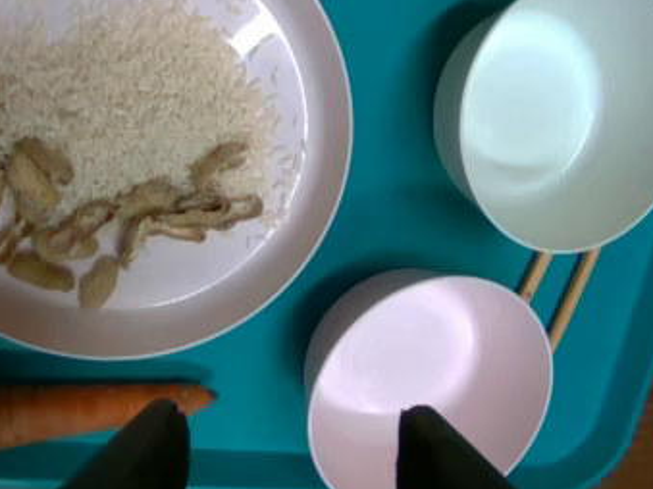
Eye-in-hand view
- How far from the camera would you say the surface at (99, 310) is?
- approx. 26.6 cm
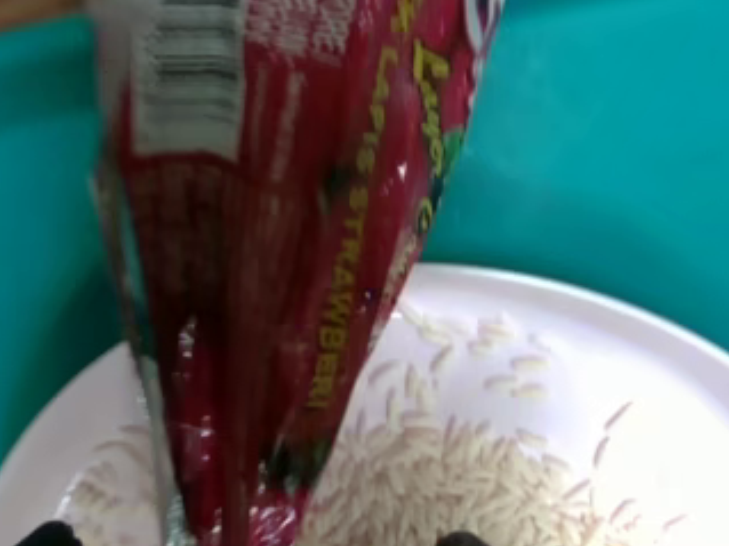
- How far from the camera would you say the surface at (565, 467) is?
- approx. 14.6 cm
